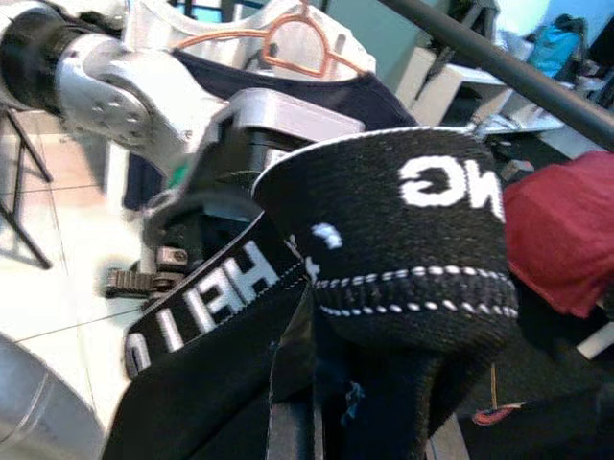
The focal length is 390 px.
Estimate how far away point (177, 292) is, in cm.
15.6
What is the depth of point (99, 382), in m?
0.856
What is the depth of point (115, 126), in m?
0.217
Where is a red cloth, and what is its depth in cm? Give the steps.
Position in the image: (559, 210)
Opposite edges: (558, 165), (558, 311)
Apparent size = 311 - 165 = 146 px
Real size ≈ 43.5 cm
Distance = focal length · real size / apparent size = 390 · 43.5 / 146 = 116.2 cm
